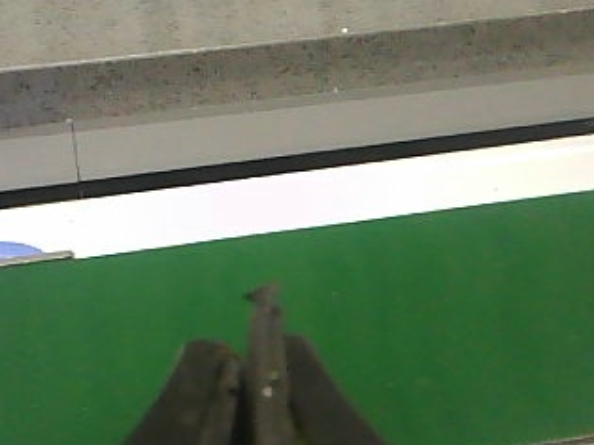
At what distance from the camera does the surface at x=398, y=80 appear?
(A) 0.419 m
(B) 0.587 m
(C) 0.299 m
B
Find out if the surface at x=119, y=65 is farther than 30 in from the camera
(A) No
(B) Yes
A
